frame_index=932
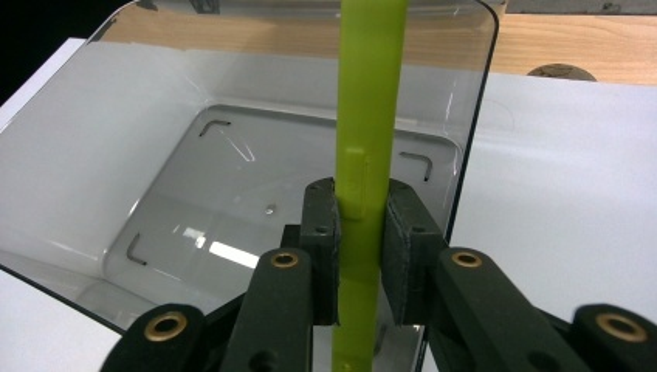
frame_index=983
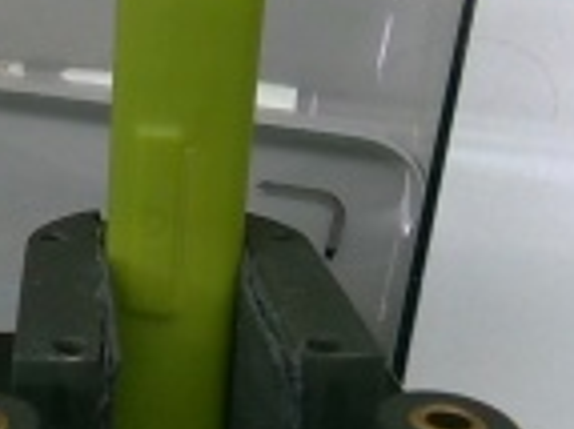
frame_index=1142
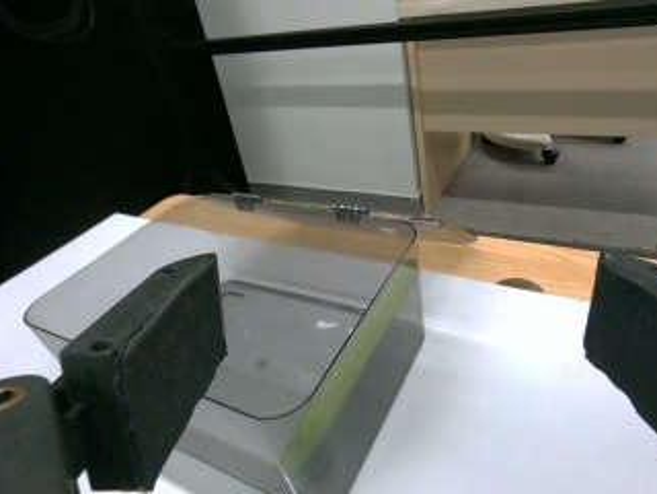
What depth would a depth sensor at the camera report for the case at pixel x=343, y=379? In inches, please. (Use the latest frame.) 9.1 inches
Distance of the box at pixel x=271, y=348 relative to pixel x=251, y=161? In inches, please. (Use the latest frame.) 63.0 inches
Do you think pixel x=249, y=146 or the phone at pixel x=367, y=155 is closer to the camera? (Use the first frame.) the phone at pixel x=367, y=155
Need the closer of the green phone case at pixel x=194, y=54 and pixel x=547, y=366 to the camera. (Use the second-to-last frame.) the green phone case at pixel x=194, y=54
